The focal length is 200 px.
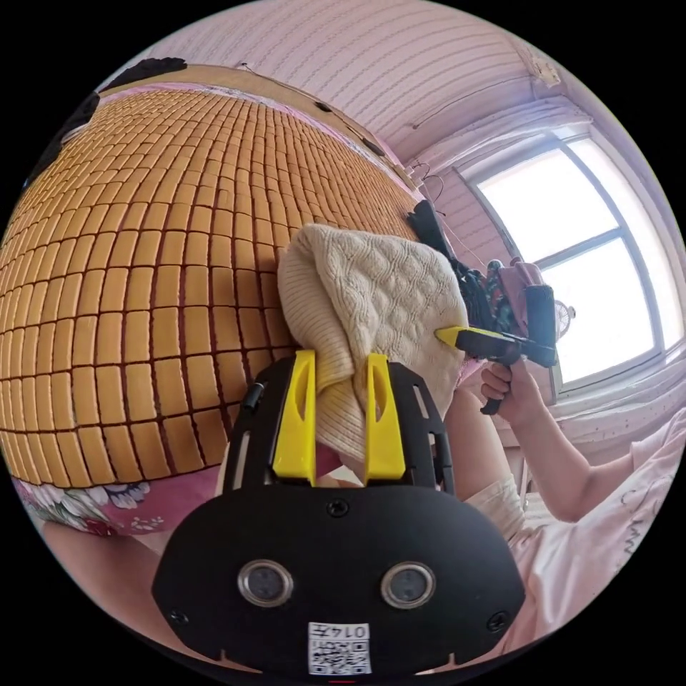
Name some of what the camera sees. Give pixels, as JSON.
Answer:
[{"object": "bamboo mat", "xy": [142, 251]}, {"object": "beige cardigan", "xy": [371, 300]}]

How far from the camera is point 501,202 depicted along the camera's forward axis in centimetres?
123.3

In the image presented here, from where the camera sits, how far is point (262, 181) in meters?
0.226

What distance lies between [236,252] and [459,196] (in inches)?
83.78

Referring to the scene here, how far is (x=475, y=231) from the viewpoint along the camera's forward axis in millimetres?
1349

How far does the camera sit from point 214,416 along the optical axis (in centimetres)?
13.0

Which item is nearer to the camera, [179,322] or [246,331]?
[179,322]

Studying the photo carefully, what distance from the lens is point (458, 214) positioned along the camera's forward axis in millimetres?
1419

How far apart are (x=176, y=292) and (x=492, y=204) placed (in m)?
2.344

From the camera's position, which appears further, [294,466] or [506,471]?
[506,471]

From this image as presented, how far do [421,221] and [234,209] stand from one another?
2.060 ft

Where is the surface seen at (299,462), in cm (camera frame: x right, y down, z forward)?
(-1.6, 3.9, 6.2)

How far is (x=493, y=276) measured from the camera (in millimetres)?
567

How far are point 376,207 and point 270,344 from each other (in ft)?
1.638

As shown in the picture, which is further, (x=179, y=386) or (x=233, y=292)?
(x=233, y=292)

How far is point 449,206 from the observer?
57.51 inches

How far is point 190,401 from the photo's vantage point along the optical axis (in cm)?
12.1

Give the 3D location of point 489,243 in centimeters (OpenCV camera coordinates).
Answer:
(118.7, -88.6, 128.8)
